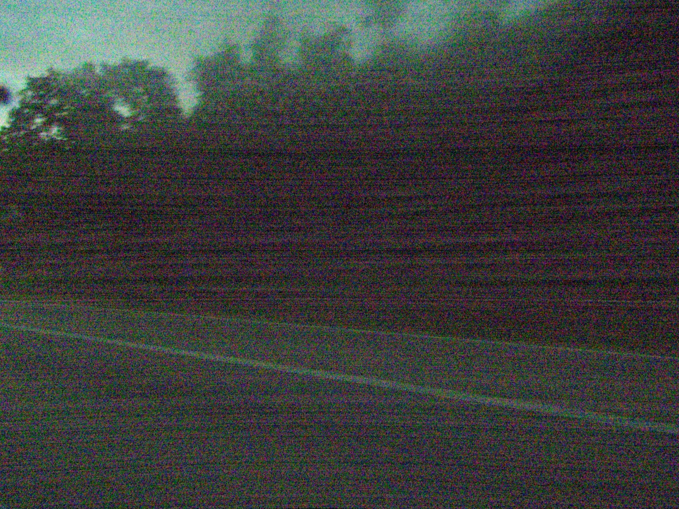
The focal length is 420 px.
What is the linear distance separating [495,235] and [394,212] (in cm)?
346

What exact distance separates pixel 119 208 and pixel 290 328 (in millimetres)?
17649

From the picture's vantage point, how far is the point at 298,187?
17.0 meters

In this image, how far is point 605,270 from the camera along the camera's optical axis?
11.5m

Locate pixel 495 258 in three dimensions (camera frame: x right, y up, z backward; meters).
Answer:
(4.73, -0.13, -12.94)

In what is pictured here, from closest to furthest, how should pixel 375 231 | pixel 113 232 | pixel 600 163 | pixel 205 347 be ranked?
1. pixel 205 347
2. pixel 600 163
3. pixel 375 231
4. pixel 113 232

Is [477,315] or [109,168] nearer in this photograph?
[477,315]

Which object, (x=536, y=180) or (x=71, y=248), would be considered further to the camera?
(x=71, y=248)

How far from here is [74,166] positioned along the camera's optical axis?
27.1m

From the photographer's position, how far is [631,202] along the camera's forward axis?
38.0 ft

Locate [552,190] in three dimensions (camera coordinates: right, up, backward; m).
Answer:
(6.11, 1.76, -12.42)

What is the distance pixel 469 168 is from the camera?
1379 cm

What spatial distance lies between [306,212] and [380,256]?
3.67m

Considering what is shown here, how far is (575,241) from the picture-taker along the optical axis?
1246cm

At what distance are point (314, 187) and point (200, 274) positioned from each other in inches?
269

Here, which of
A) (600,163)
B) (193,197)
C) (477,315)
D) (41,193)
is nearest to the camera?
(477,315)

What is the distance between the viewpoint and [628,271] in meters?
11.3

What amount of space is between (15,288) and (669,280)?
25751 millimetres

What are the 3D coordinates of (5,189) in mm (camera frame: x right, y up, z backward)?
(-26221, 4871, -31344)

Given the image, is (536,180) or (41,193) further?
(41,193)

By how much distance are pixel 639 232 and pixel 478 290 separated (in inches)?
167

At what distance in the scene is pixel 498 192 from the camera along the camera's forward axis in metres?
13.2

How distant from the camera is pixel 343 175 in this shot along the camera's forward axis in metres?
15.4
